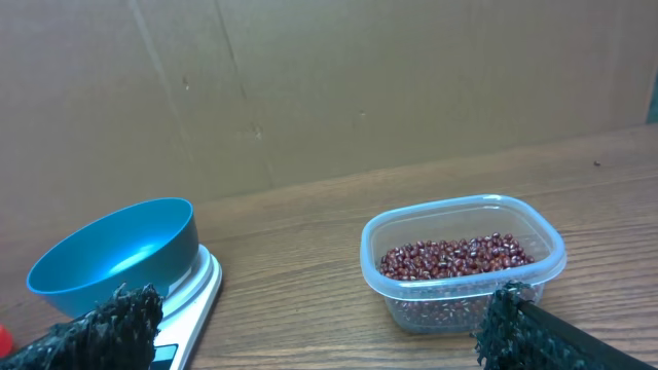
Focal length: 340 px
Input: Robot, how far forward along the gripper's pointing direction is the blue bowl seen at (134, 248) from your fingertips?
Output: Roughly 28.5 cm
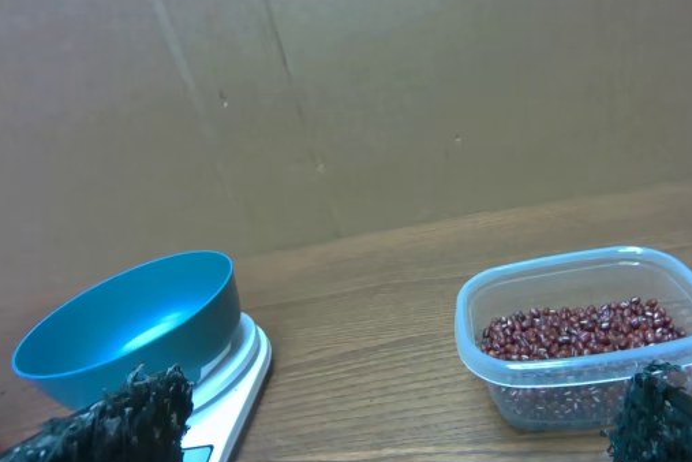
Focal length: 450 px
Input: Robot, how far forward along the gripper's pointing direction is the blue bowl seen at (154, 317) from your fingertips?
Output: Roughly 28.5 cm
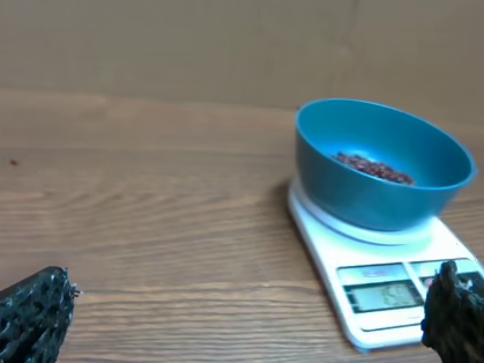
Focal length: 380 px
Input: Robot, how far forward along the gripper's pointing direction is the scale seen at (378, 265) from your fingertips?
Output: Roughly 17.7 cm
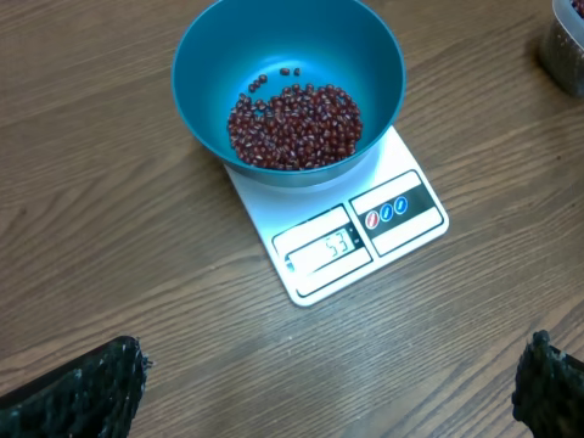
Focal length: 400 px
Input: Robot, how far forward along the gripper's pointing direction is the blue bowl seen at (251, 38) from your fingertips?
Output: Roughly 29.6 cm
